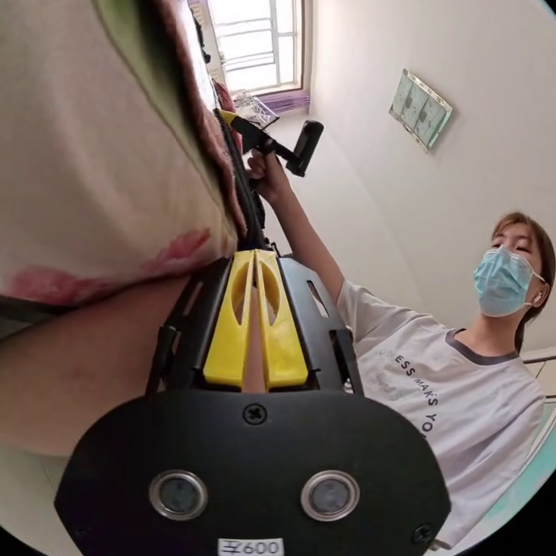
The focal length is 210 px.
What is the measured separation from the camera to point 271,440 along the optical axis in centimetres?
4.6

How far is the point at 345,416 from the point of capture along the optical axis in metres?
0.052

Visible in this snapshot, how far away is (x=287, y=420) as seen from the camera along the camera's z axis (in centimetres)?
5.0

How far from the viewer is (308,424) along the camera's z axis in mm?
50

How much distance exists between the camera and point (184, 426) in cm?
4.5

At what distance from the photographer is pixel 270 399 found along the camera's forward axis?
0.055 m

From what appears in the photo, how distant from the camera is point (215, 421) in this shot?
1.88 inches
